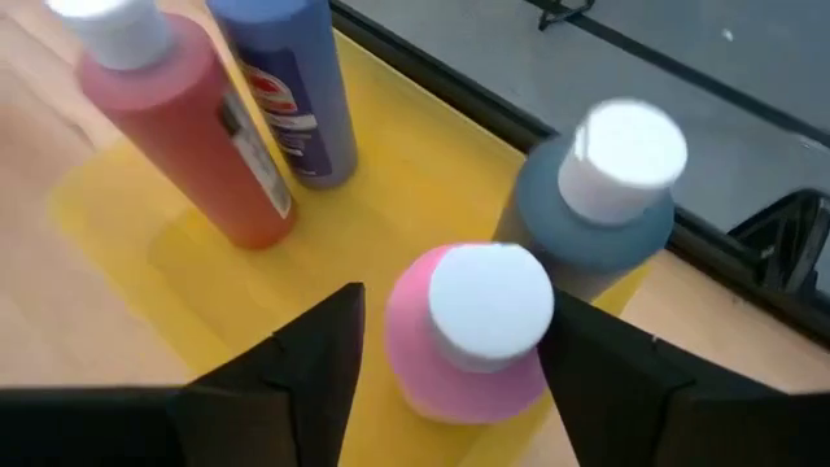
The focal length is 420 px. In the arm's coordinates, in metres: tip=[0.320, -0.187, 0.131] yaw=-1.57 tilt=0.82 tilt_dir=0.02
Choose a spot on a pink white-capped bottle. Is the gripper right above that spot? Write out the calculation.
Pink white-capped bottle: at (474, 311)
Where the gripper would land: (453, 301)
Error right in the image ~ 0.003 m
Error up in the image ~ -0.008 m
Image right, in the arm's axes = (cos(yaw), sin(yaw)) = (cos(-1.57), sin(-1.57)) = (0.001, -1.000)
Image up, in the arm's axes = (-sin(yaw), cos(yaw)) = (1.000, 0.001)
Move = error right * image right + error up * image up = 0.003 * (0.001, -1.000) + (-0.008) * (1.000, 0.001) = (-0.008, -0.003) m
Target = tip + move = (0.320, -0.187) + (-0.008, -0.003) = (0.312, -0.190) m
Length of the move = sqrt((-0.008)**2 + (-0.003)**2) = 0.009 m
Lined up (within 0.02 m)? 0.009 < 0.02, so yes
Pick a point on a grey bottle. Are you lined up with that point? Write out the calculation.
Grey bottle: at (610, 195)
Where the gripper would land: (453, 301)
Error right in the image ~ 0.041 m
Error up in the image ~ 0.025 m
Image right, in the arm's axes = (cos(yaw), sin(yaw)) = (cos(-1.57), sin(-1.57)) = (0.001, -1.000)
Image up, in the arm's axes = (-sin(yaw), cos(yaw)) = (1.000, 0.001)
Move = error right * image right + error up * image up = 0.041 * (0.001, -1.000) + 0.025 * (1.000, 0.001) = (0.025, -0.041) m
Target = tip + move = (0.320, -0.187) + (0.025, -0.041) = (0.345, -0.228) m
Length of the move = sqrt(0.025**2 + (-0.041)**2) = 0.048 m
Lined up (within 0.02 m)? 0.048 >= 0.02, so no
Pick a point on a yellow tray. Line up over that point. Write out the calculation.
Yellow tray: at (388, 195)
Where the gripper would land: (453, 301)
Error right in the image ~ -0.032 m
Error up in the image ~ 0.117 m
Image right, in the arm's axes = (cos(yaw), sin(yaw)) = (cos(-1.57), sin(-1.57)) = (0.001, -1.000)
Image up, in the arm's axes = (-sin(yaw), cos(yaw)) = (1.000, 0.001)
Move = error right * image right + error up * image up = -0.032 * (0.001, -1.000) + 0.117 * (1.000, 0.001) = (0.117, 0.032) m
Target = tip + move = (0.320, -0.187) + (0.117, 0.032) = (0.437, -0.155) m
Length of the move = sqrt(0.117**2 + 0.032**2) = 0.121 m
Lined up already (within 0.02 m)? 0.121 >= 0.02, so no
